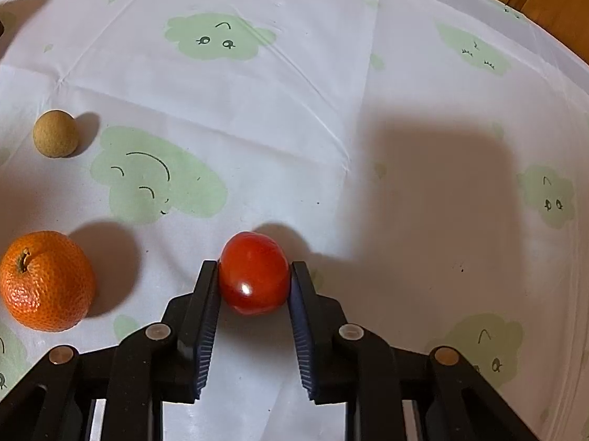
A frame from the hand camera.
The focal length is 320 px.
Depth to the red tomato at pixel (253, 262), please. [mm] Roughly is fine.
109 millimetres

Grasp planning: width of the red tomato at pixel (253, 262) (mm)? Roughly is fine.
25 millimetres

